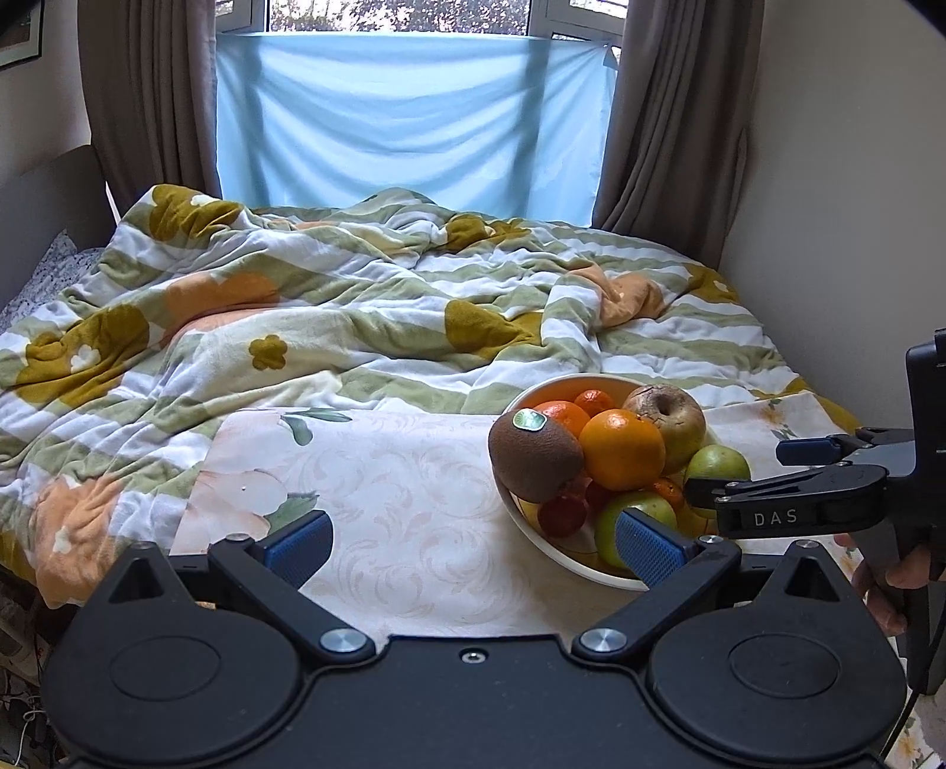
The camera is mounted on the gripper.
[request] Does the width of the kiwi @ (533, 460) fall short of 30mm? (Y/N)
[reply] N
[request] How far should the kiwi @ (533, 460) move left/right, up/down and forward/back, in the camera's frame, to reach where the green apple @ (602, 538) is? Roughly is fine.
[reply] right by 44mm; down by 49mm; back by 2mm
